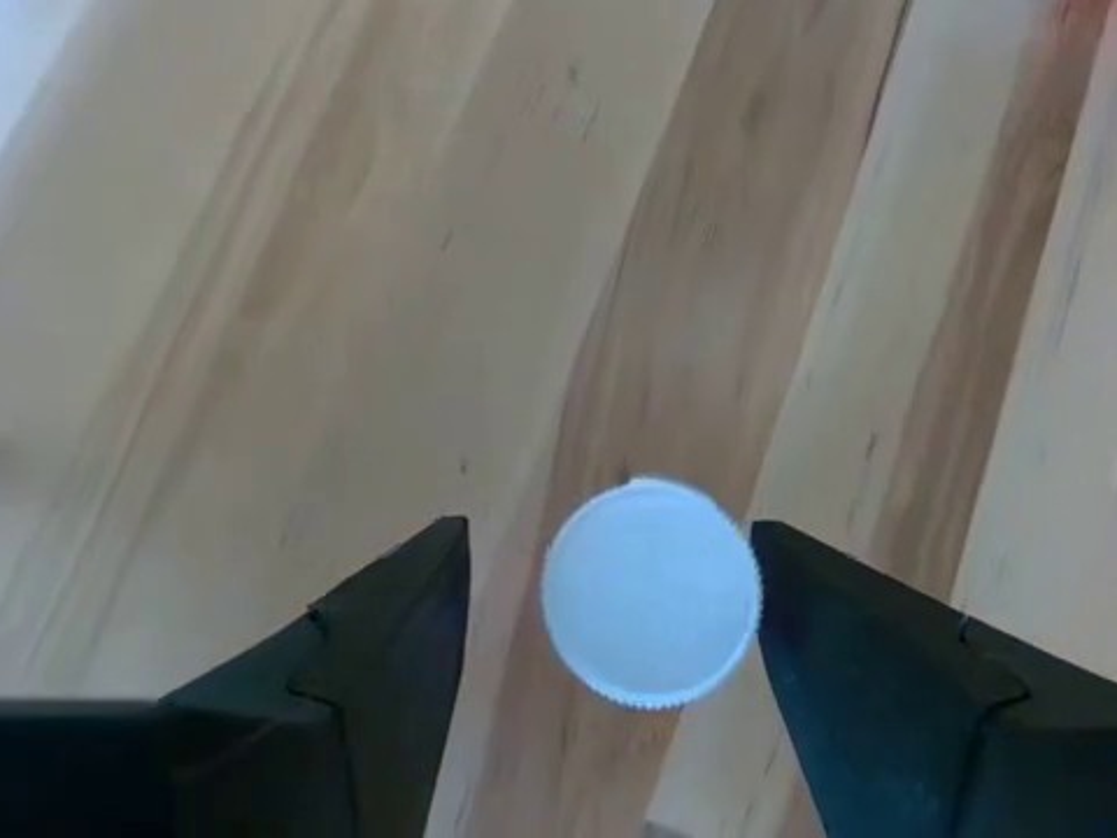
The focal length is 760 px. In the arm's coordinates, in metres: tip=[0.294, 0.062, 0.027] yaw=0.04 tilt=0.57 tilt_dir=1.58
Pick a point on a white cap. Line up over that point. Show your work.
White cap: at (652, 592)
Spot straight below the gripper: (623, 556)
Gap right in the image ≈ 0.001 m
Gap up in the image ≈ -0.005 m
Image right, in the arm's axes = (cos(yaw), sin(yaw)) = (cos(0.04), sin(0.04)) = (0.999, 0.040)
Image up, in the arm's axes = (-sin(yaw), cos(yaw)) = (-0.040, 0.999)
Move = gap right × image right + gap up × image up = 0.001 × (0.999, 0.040) + (-0.005) × (-0.040, 0.999) = (0.001, -0.005) m
Goal = tip + move = (0.294, 0.062) + (0.001, -0.005) = (0.295, 0.057) m
Length of the move = √(0.001² + (-0.005)²) = 0.005 m
Lined up before the move (within 0.02 m)? 0.005 < 0.02, so yes
